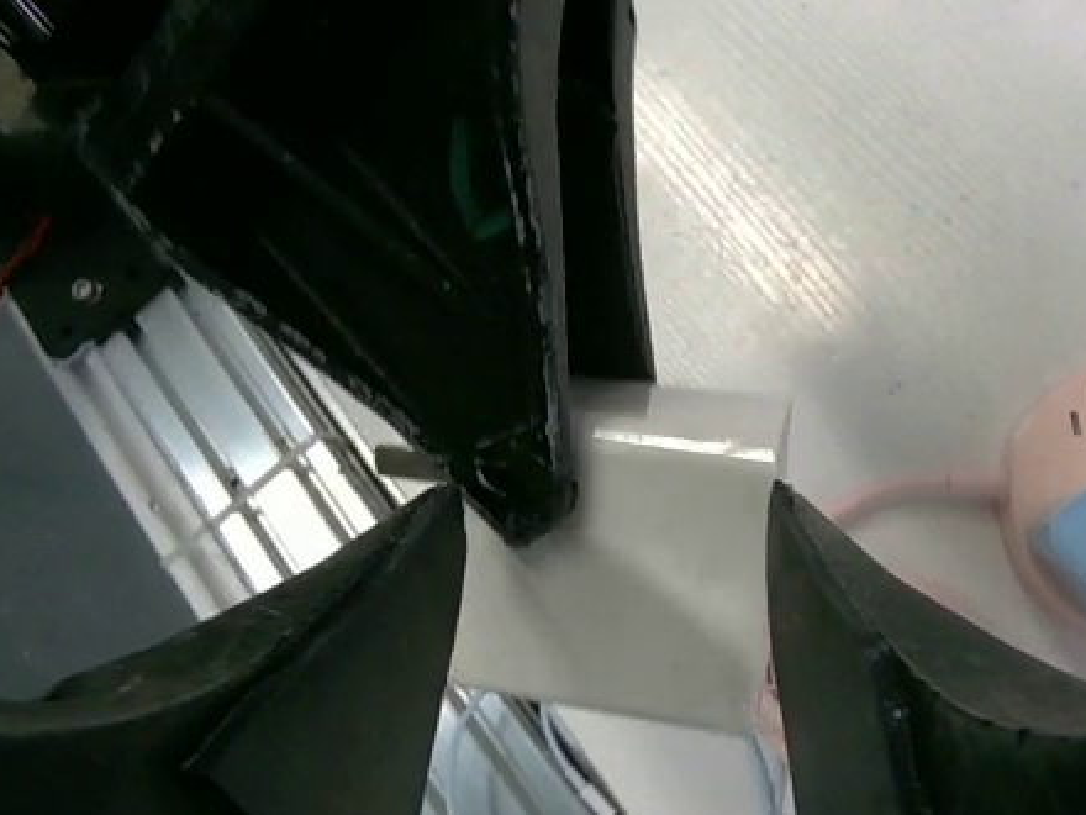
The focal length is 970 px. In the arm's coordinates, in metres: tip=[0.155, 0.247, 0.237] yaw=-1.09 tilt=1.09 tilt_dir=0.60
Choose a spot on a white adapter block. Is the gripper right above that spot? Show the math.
White adapter block: at (633, 616)
Where the gripper would land: (621, 514)
Offset right in the image: about 0.000 m
Offset up in the image: about -0.017 m
Image right, in the arm's axes = (cos(yaw), sin(yaw)) = (cos(-1.09), sin(-1.09)) = (0.462, -0.887)
Image up, in the arm's axes = (-sin(yaw), cos(yaw)) = (0.887, 0.462)
Move = offset right * image right + offset up * image up = 0.000 * (0.462, -0.887) + (-0.017) * (0.887, 0.462) = (-0.015, -0.008) m
Goal = tip + move = (0.155, 0.247) + (-0.015, -0.008) = (0.140, 0.239) m
Distance to move = sqrt((-0.015)^2 + (-0.008)^2) = 0.017 m
Lined up (within 0.02 m)? 0.017 < 0.02, so yes
